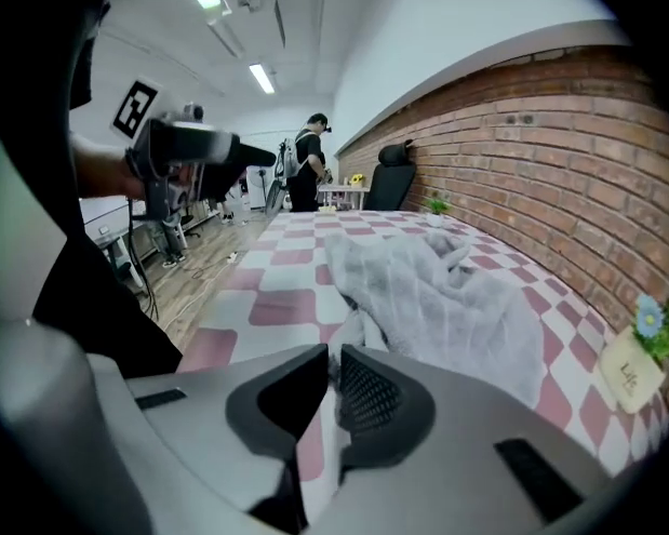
Query: What is the depth value of the spot at x=353, y=202? I need it in feet. Format: JSON
Result: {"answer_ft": 6.0}
Query: How far off is the spot at x=290, y=118 from whoever took this picture? I need it in feet. Format: JSON
Result: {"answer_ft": 10.6}
Query: Tell me if the spot at x=263, y=267 is nearer to the camera than 2 ft. Format: JSON
Result: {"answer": true}
Query: Report the depth value at the spot at x=454, y=149. I need it in feet. Format: JSON
Result: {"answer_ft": 1.9}
Query: i need the depth for the spot at x=443, y=198
I need it in feet. Format: JSON
Result: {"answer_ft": 2.4}
Query: Between the spot at x=248, y=227 and the spot at x=249, y=215, which is nearer the lens? Format: JSON
Result: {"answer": "spot at x=248, y=227"}
Query: I'm wondering how far the spot at x=290, y=118 is from the spot at x=353, y=202. I need it in feet. Format: JSON
Result: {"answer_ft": 12.0}
